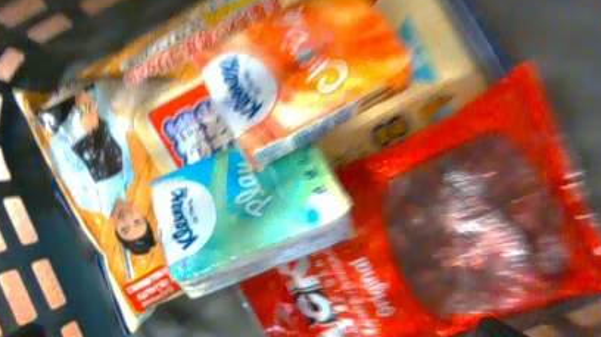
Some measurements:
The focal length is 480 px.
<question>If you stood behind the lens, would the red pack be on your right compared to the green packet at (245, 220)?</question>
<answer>yes</answer>
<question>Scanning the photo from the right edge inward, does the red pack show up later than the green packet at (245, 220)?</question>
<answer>no</answer>
